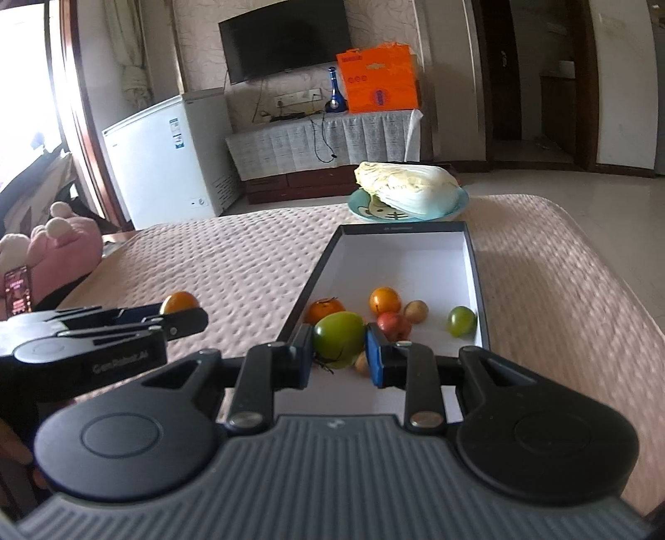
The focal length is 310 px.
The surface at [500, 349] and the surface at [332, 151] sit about 5.5 feet from each other.
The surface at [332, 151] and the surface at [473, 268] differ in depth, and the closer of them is the surface at [473, 268].
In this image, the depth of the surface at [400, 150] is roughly 5.6 feet.
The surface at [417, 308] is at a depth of 0.9 feet.
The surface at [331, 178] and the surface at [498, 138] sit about 6.8 feet from each other.
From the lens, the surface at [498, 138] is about 9.0 feet away.
